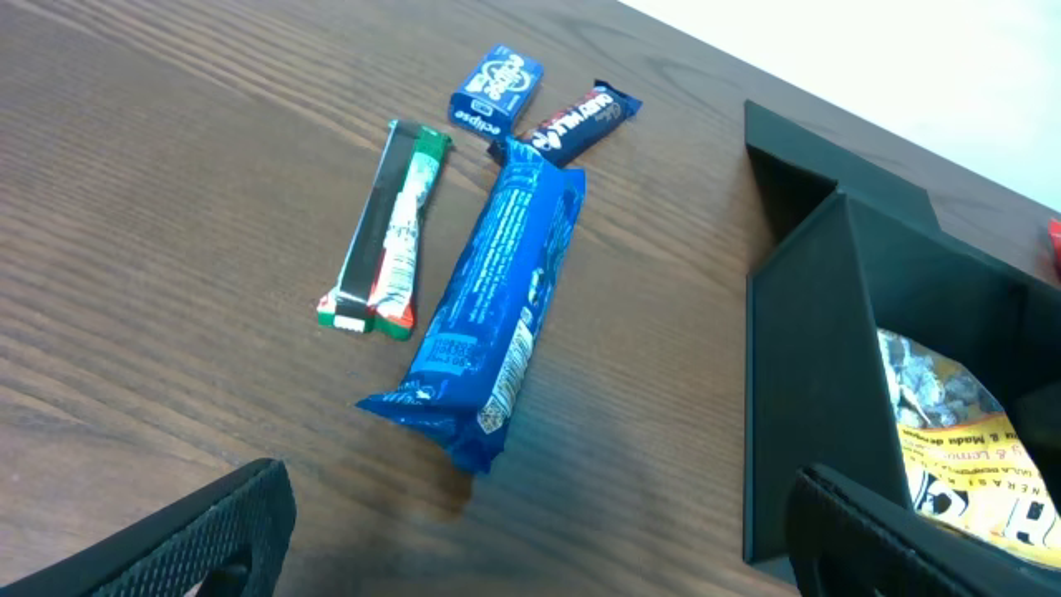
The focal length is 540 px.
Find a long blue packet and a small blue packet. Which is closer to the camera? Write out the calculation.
Long blue packet: at (451, 400), depth ~ 18.6 cm
Small blue packet: at (488, 101), depth ~ 32.3 cm
Compare the depths: 18.6 < 32.3
Answer: long blue packet
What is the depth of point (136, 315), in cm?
20.5
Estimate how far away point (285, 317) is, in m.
0.224
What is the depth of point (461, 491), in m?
0.207
